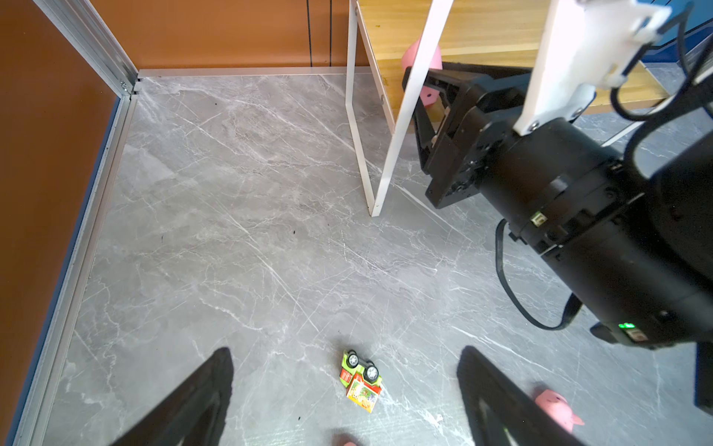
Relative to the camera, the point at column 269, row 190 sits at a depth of 363 mm.
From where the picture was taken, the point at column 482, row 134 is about 127 mm away.
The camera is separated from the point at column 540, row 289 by 334 mm.
